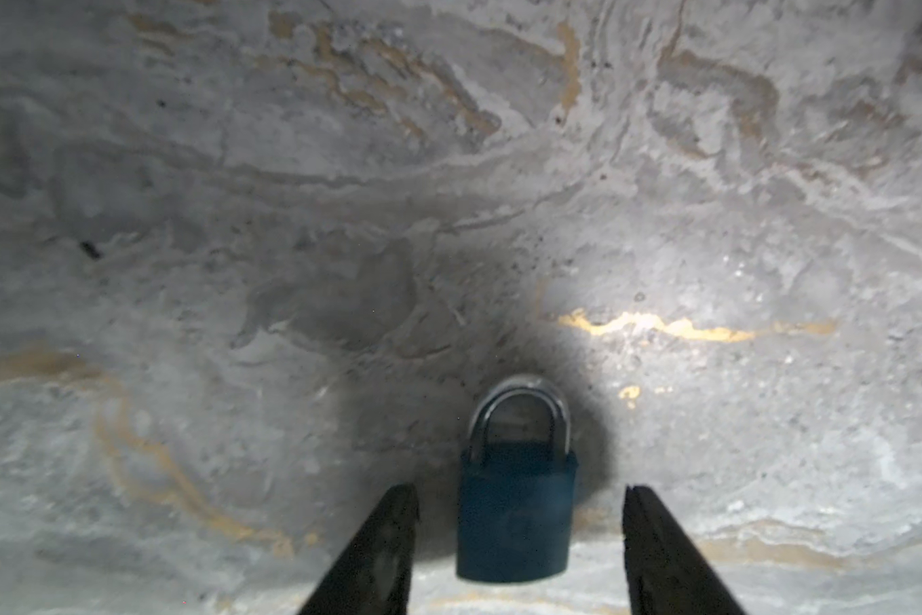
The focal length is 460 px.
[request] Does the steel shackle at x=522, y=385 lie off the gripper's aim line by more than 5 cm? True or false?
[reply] false
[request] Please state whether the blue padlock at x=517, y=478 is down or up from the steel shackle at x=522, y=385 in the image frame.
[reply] down
